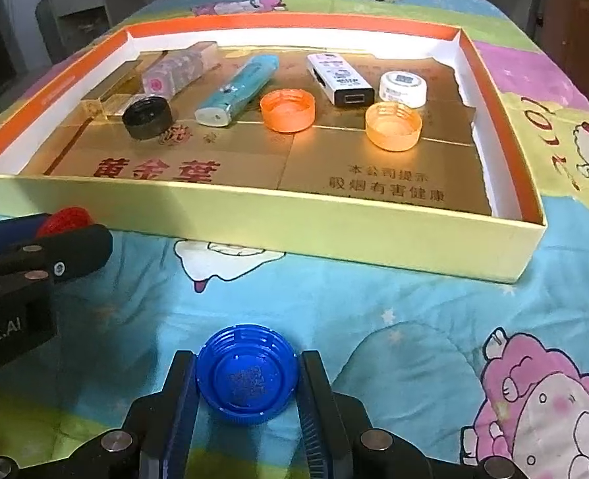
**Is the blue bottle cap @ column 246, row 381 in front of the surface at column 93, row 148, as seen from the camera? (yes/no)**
yes

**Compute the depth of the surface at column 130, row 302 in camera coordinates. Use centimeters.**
15.3

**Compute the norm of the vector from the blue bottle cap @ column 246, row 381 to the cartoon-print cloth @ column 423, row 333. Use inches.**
2.5

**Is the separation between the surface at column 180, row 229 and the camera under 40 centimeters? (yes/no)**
yes

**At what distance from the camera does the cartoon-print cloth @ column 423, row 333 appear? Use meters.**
0.138

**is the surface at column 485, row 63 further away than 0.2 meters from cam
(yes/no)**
yes

